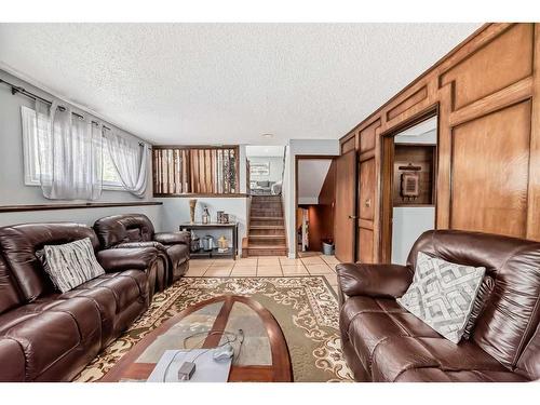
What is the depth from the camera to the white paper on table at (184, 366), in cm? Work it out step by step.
Edges: (155, 364), (231, 364)
Actual span parallel to the image plane ~ 35.4 cm
Span in the image = 231 - 155 = 76 px
Focal length ~ 220 px
Distance from the camera = focal length * actual span / span in the image = 220 * 35.4 / 76 = 102.5 cm
